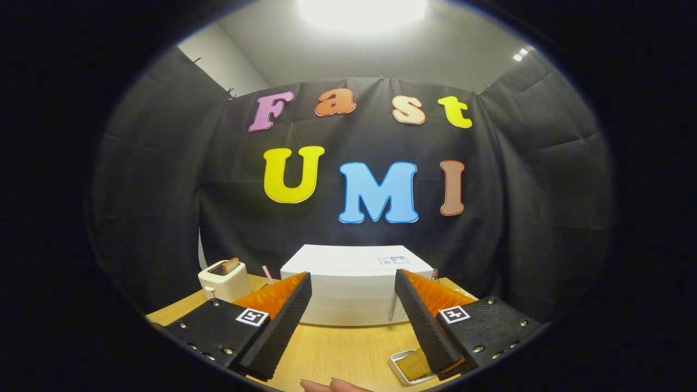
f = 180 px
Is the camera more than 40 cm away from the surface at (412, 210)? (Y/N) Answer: Y
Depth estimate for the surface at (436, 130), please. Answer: 79.2 cm
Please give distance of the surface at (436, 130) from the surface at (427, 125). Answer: 5.6 cm
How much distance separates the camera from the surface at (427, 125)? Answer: 79.8 cm
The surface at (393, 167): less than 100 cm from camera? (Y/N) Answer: Y
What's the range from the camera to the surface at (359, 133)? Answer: 79.4 cm
